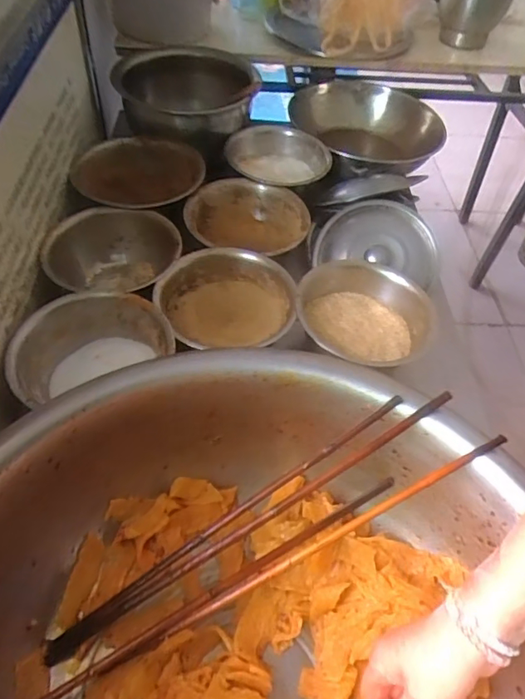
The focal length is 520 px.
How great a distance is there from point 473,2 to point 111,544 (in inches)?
47.59

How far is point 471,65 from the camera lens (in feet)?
3.982

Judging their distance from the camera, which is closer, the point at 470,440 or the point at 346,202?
the point at 470,440

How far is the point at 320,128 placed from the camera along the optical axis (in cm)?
113.1

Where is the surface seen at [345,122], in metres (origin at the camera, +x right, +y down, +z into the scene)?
(0.183, -0.498, 1.139)

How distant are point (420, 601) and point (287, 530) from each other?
0.463 feet

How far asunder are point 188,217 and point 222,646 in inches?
23.25

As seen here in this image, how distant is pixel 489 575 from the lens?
1.249 feet

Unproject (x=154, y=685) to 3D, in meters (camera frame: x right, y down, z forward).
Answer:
(-0.095, 0.298, 0.461)

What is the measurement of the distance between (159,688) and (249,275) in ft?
1.632

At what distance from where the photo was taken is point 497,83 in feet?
4.514

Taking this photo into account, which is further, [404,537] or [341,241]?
[341,241]

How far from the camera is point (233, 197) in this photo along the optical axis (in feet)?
2.819

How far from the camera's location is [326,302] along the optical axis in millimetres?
744

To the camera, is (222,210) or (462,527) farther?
(222,210)

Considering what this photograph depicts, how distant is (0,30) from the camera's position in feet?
2.034

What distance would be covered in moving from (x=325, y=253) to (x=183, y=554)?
485 mm

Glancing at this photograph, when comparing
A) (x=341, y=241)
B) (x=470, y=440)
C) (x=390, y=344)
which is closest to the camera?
(x=470, y=440)

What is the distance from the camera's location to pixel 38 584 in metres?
0.493

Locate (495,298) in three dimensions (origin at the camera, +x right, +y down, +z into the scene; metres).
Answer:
(0.803, -0.176, 1.789)

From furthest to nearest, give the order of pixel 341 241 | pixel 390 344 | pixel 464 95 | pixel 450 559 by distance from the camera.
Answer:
1. pixel 464 95
2. pixel 341 241
3. pixel 390 344
4. pixel 450 559

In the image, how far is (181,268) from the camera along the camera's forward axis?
701 millimetres

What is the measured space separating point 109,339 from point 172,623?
1.175 ft
